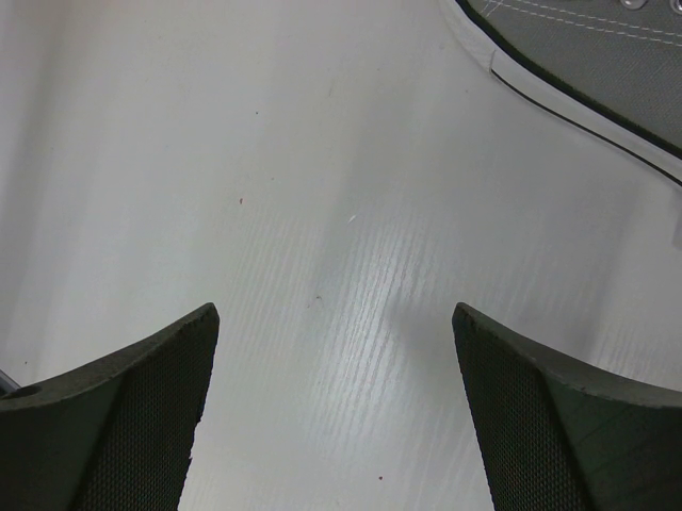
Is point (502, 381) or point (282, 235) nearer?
point (502, 381)

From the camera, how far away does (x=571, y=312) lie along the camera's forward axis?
0.586 ft

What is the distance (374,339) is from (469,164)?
3.94 inches

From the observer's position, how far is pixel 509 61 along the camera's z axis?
181 millimetres

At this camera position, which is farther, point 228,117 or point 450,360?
point 228,117

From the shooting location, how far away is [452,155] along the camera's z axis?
0.682 feet

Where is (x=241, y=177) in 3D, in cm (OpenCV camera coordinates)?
(-6.2, -5.1, 26.6)

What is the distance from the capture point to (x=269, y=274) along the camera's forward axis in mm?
250

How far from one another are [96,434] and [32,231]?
0.372 m

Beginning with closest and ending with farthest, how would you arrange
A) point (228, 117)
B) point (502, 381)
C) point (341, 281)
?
1. point (502, 381)
2. point (341, 281)
3. point (228, 117)

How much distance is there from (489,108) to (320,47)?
0.110 metres

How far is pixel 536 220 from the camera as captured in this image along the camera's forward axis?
188 millimetres

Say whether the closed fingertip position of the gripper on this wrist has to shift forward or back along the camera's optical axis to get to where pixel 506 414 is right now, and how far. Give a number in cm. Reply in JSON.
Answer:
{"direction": "back", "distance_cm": 4.7}

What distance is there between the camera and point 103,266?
31.8 cm

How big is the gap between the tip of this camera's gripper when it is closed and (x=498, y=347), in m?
0.061

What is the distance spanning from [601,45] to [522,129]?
1.89 inches

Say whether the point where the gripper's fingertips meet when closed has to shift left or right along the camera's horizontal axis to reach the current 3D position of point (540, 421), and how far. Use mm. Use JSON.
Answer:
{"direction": "right", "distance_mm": 43}

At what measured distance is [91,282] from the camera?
0.323 m

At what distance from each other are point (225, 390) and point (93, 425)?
0.191 metres

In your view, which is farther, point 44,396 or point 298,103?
point 298,103

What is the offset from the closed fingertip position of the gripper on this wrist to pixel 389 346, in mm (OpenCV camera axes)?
(28, 25, 64)

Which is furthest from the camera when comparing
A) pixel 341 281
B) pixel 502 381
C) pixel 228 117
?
pixel 228 117

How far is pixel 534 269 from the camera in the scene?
0.187m

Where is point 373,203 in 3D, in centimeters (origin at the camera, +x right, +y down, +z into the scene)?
(1.9, -2.8, 22.4)

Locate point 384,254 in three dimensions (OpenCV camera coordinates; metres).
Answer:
(0.024, -0.001, 0.219)

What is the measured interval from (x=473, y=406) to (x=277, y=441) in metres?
0.146

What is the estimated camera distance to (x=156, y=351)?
10.0 cm
